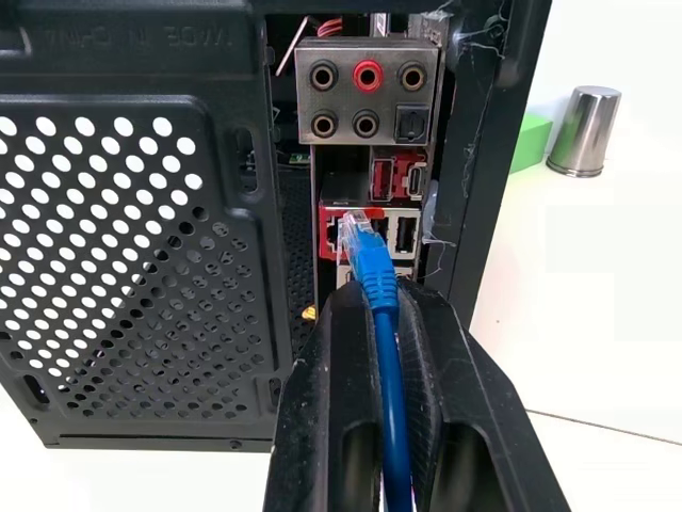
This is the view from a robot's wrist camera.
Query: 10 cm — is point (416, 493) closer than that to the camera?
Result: Yes
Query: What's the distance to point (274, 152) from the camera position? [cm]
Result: In camera coordinates, point (274, 152) has a depth of 12.4 cm.
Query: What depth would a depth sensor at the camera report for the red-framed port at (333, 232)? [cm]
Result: Along the camera's viewing axis, the red-framed port at (333, 232) is 13.7 cm out.
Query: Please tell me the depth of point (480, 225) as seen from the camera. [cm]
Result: The depth of point (480, 225) is 13.3 cm.
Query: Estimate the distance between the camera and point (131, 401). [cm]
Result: The picture puts point (131, 401) at a depth of 18.3 cm.
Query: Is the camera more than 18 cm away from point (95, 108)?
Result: No
